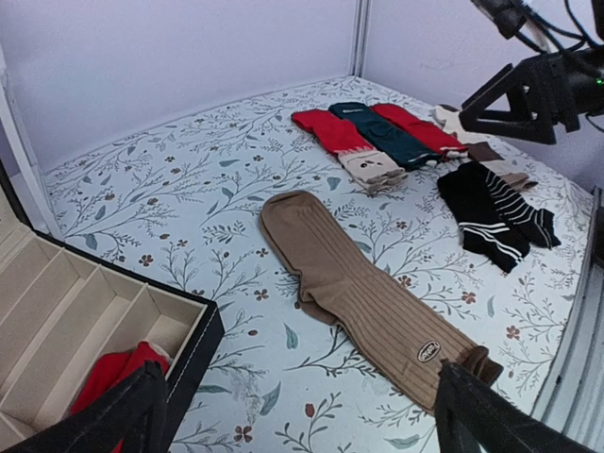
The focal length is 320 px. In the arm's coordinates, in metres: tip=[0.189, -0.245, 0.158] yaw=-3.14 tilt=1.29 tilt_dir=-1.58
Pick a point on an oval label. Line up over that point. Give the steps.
Oval label: pixel (428, 351)
Spot straight below the gripper: (287, 450)
Offset right in the picture ≈ 0.120 m
Offset up in the picture ≈ 0.078 m
Picture right, in the arm's axes = (cos(yaw), sin(yaw)) = (cos(-3.14), sin(-3.14)) = (-1.000, -0.002)
Picture up, in the arm's axes = (-sin(yaw), cos(yaw)) = (0.002, -1.000)
Move = offset right × picture right + offset up × picture up = 0.120 × (-1.000, -0.002) + 0.078 × (0.002, -1.000) = (-0.120, -0.078) m
Goal = tip + move = (0.189, -0.245) + (-0.120, -0.078) = (0.069, -0.323) m
Distance to move = √((-0.120)² + (-0.078)²) = 0.143 m
Lined up already (within 0.02 m)? 0.143 ≥ 0.02, so no
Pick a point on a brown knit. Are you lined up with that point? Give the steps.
Brown knit: pixel (391, 326)
Spot straight below the gripper: (287, 450)
Offset right in the picture ≈ 0.090 m
Offset up in the picture ≈ 0.106 m
Picture right, in the arm's axes = (cos(yaw), sin(yaw)) = (cos(-3.14), sin(-3.14)) = (-1.000, -0.002)
Picture up, in the arm's axes = (-sin(yaw), cos(yaw)) = (0.002, -1.000)
Move = offset right × picture right + offset up × picture up = 0.090 × (-1.000, -0.002) + 0.106 × (0.002, -1.000) = (-0.090, -0.106) m
Goal = tip + move = (0.189, -0.245) + (-0.090, -0.106) = (0.099, -0.351) m
Distance to move = √((-0.090)² + (-0.106)²) = 0.139 m
Lined up (within 0.02 m)? 0.139 ≥ 0.02, so no
